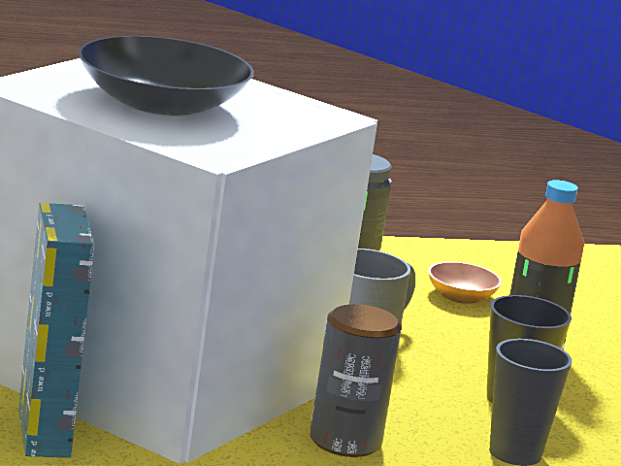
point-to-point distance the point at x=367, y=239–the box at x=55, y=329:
0.64 m
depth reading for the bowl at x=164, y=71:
1.95 m
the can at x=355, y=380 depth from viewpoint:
1.86 m
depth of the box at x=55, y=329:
1.76 m
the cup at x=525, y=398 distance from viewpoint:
1.89 m
